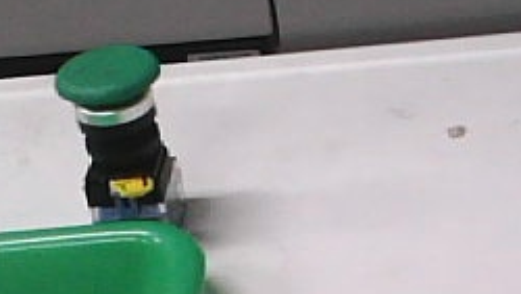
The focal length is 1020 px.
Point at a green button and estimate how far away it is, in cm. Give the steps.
Pixel: (115, 74)
Opposite edges: (57, 77), (157, 77)
Span in pixels = 157 - 57 = 100 px
Physical span ≈ 3.6 cm
Depth = focal length · physical span / span in pixels = 1020 · 3.6 / 100 = 36.7 cm
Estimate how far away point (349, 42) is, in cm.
55.6
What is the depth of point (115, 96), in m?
0.37
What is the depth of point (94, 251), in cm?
37.6
